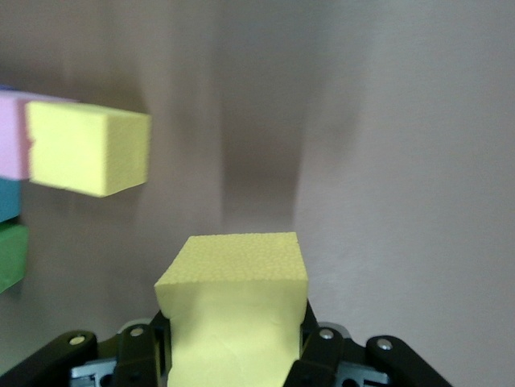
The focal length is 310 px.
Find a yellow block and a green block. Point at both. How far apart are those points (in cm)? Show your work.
Yellow block: pixel (231, 293), depth ≈ 11.8 cm
Green block: pixel (13, 234), depth ≈ 30.4 cm
Difference across the image ≈ 23.2 cm
Depth difference = 30.4 - 11.8 = 18.6 cm
Straight-line distance = √(difference across the image² + depth difference²) = √(23.2² + 18.6²) = 29.7 cm
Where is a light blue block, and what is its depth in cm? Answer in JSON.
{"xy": [10, 187], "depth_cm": 29.7}
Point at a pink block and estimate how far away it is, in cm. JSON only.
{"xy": [14, 144], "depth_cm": 22.6}
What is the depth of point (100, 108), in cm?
25.9
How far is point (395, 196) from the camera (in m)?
0.245
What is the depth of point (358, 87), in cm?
23.1
